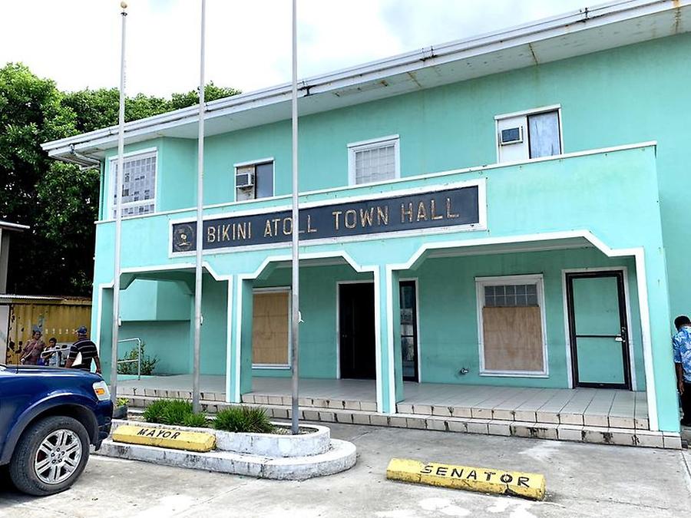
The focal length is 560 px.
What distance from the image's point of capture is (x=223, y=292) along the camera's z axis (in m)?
14.5

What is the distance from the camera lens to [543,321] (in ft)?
35.3

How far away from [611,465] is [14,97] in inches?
809

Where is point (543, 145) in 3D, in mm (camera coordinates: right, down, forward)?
(3784, -2175, 10695)

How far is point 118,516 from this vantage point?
5.19m

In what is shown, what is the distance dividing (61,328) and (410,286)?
11201 millimetres

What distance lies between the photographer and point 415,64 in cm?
1077

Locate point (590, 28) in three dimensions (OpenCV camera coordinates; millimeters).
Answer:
(4175, -3932, 9539)

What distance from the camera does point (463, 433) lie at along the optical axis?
27.8 feet

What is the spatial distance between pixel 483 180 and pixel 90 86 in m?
18.0

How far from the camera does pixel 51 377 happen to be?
598cm

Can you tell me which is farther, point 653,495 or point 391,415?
point 391,415

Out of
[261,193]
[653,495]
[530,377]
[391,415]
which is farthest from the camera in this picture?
[261,193]

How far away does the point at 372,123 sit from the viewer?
40.7ft

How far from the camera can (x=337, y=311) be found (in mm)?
12969

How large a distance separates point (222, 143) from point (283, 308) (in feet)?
15.0

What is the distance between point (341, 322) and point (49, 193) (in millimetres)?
12141

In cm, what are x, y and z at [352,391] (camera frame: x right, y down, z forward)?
(14, 255, 1073)

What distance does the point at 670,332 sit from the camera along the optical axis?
748cm

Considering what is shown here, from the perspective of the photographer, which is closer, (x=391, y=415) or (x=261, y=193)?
(x=391, y=415)

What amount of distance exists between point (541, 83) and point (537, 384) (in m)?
5.78

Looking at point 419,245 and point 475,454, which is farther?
point 419,245

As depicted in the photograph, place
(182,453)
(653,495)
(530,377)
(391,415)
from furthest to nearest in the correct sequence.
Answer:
1. (530,377)
2. (391,415)
3. (182,453)
4. (653,495)
